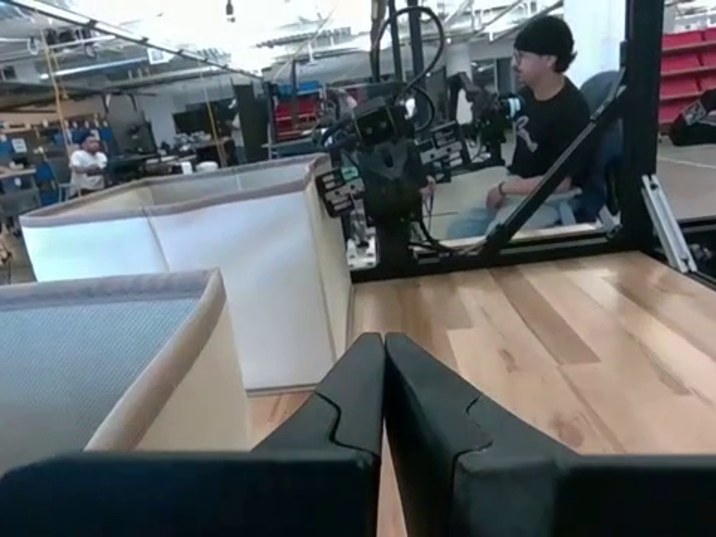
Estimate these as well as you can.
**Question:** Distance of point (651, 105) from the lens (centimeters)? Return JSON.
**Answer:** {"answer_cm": 67.2}

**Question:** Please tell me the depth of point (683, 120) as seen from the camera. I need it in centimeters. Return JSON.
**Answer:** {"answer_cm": 92.7}

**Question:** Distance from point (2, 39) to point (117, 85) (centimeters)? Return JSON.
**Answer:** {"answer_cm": 116.6}

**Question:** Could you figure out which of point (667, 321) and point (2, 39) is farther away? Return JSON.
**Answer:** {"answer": "point (2, 39)"}

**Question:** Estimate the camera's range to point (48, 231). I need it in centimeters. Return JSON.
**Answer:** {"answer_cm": 42.7}

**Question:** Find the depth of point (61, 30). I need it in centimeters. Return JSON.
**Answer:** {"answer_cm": 457.4}

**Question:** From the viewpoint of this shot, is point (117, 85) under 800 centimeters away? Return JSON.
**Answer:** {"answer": true}

